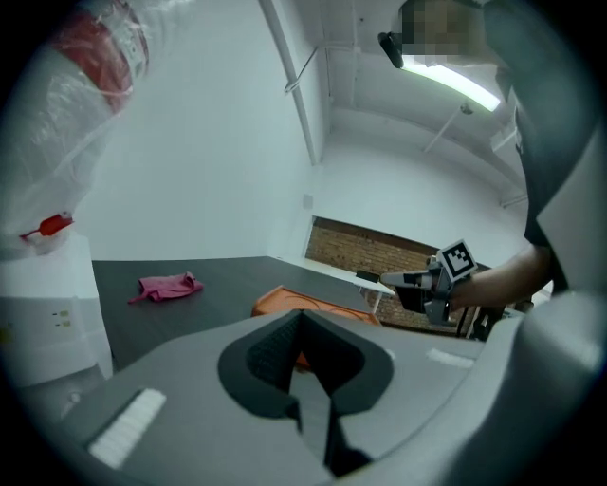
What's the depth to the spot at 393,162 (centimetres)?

About 167.0 cm.

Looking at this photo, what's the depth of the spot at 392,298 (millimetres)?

Approximately 1727 mm.

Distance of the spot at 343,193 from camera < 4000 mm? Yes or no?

Yes.

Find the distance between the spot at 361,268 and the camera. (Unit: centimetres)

Looks like 184.3 cm.

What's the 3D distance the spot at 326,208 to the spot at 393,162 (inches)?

Around 47.2 in, point to point.

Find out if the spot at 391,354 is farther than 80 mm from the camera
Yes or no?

No.

